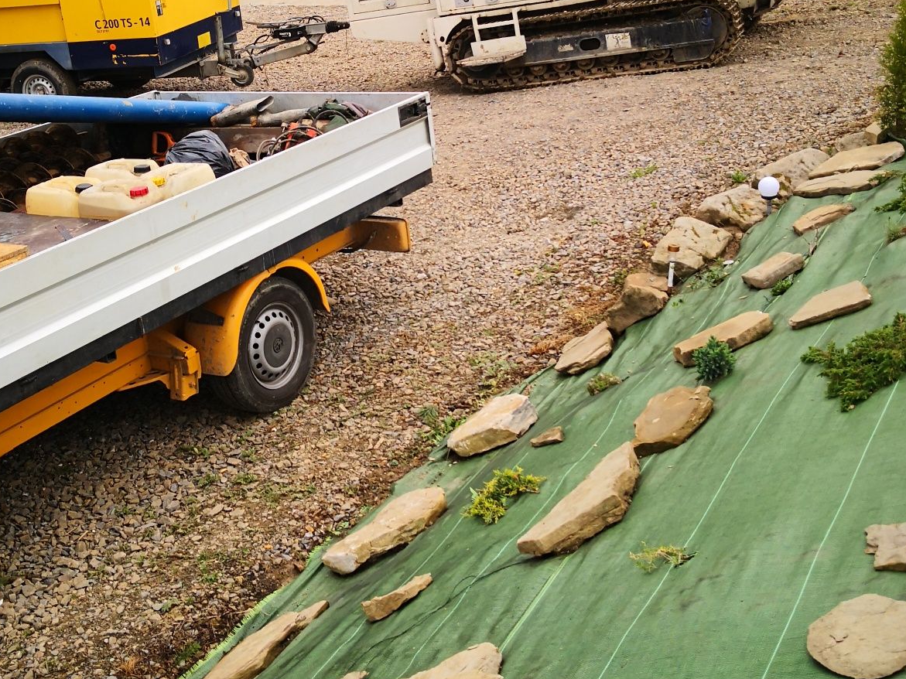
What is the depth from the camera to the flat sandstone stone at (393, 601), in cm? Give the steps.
Opposite edges: (363, 611), (432, 577)
Physical size across the view ≈ 29.6 cm
Apparent size = √((432 - 363)² + (611 - 577)²) = 77 px
Focal length ≈ 1120 px
Depth = focal length × physical size / apparent size = 1120 × 29.6 / 77 = 430.5 cm
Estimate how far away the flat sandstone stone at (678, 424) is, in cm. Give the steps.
Opposite edges: (634, 433), (713, 403)
Physical size across the view ≈ 36.0 cm
Apparent size = √((713 - 634)² + (433 - 403)²) = 85 px
Depth = focal length × physical size / apparent size = 1120 × 36.0 / 85 = 474.4 cm
